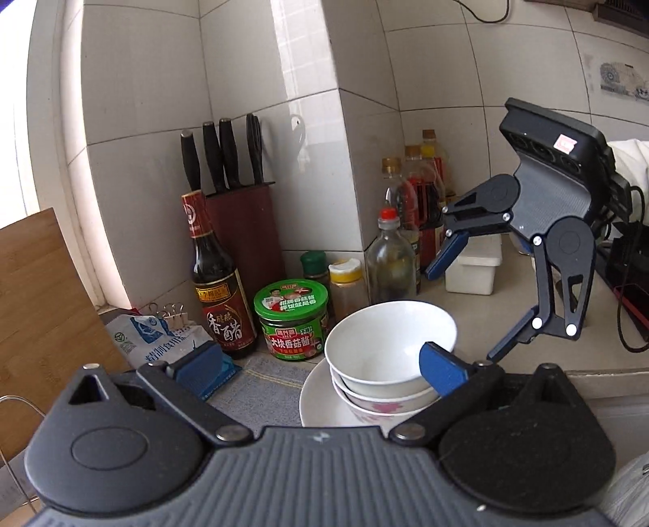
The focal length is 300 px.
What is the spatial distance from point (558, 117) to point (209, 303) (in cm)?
42.9

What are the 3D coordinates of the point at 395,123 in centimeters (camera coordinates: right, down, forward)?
(18.3, -36.7, 66.8)

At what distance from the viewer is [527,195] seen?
0.202 metres

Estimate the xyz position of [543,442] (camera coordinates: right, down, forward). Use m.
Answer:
(0.048, 0.036, 0.044)

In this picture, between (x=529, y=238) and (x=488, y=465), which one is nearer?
(x=488, y=465)

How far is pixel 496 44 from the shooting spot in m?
0.524

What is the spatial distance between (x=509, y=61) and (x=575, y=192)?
691 mm

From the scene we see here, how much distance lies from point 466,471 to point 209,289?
14.95 inches

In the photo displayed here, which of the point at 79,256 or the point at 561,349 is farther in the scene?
the point at 79,256

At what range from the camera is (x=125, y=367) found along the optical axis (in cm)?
30.1

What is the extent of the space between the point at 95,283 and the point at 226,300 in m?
0.254

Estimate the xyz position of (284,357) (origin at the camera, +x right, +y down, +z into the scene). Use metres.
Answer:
(-0.051, 0.118, 0.406)

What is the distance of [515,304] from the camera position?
428 mm

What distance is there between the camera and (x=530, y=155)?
18.8cm

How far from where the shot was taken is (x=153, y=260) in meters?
0.408

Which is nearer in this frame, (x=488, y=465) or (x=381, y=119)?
(x=488, y=465)

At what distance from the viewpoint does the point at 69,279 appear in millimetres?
268

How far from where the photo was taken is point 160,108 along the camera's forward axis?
38.5 centimetres

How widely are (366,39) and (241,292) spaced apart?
55.9cm

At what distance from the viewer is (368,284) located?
0.430 meters

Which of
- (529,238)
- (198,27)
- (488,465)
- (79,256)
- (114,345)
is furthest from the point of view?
(198,27)

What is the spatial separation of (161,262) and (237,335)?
0.166m

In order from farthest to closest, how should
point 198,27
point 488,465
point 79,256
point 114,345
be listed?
point 198,27
point 79,256
point 114,345
point 488,465
